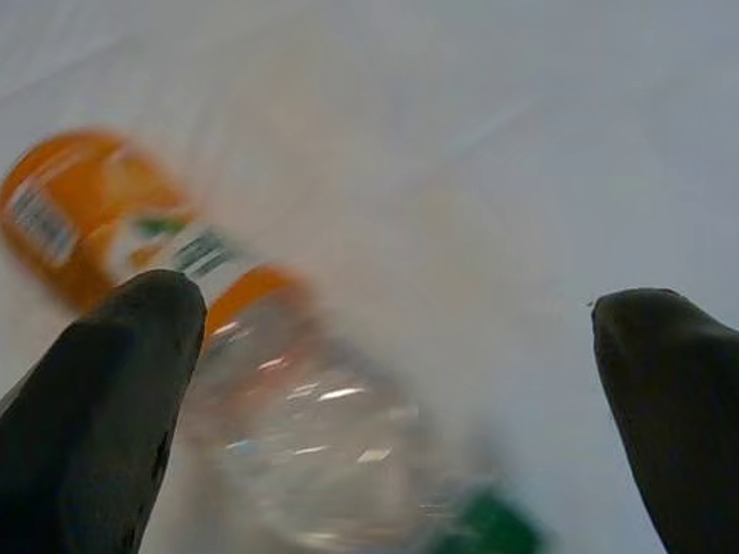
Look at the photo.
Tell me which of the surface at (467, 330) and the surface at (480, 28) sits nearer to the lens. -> the surface at (467, 330)
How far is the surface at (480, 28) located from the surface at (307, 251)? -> 135 mm
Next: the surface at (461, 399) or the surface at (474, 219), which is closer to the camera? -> the surface at (461, 399)
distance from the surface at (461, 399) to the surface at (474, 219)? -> 67 mm
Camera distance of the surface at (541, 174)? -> 235 mm
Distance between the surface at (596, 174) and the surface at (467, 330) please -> 85 mm
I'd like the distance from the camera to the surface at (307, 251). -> 213 mm
